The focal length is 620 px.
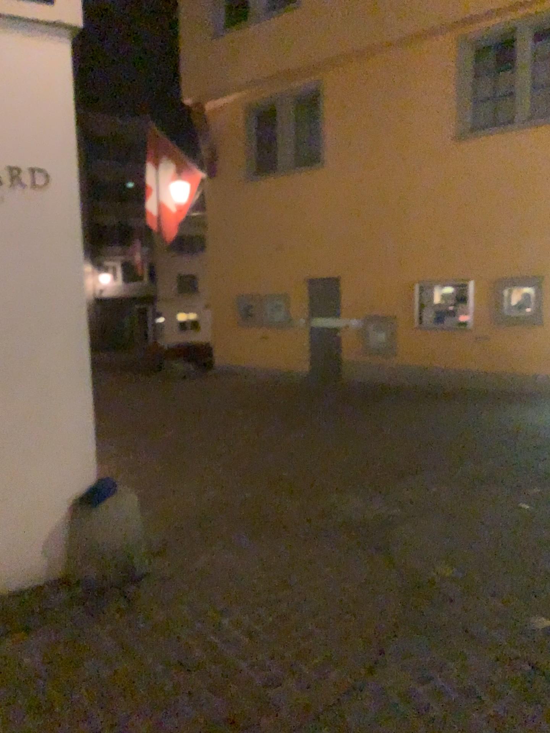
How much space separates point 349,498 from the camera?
469 centimetres

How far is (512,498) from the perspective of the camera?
181 inches

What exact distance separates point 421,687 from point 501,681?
0.34 metres

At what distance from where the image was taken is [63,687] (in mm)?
2547

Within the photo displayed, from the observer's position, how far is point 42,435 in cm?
343

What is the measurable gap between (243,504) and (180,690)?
207cm

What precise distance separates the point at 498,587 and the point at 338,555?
93 centimetres

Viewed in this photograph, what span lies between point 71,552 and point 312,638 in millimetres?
1495

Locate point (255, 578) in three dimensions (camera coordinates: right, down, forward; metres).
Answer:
(-0.11, 1.24, 3.47)

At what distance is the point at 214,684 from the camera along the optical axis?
2.56 meters

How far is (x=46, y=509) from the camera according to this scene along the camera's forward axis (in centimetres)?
348

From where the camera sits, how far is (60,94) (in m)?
3.30

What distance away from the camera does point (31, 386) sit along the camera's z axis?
3.38 meters

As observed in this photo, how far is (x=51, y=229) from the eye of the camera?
11.0 ft

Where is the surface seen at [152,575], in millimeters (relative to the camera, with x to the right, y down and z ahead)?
(-686, 1221, 3463)

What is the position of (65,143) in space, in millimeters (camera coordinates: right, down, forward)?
(-1128, -1169, 3344)

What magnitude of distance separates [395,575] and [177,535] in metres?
1.41
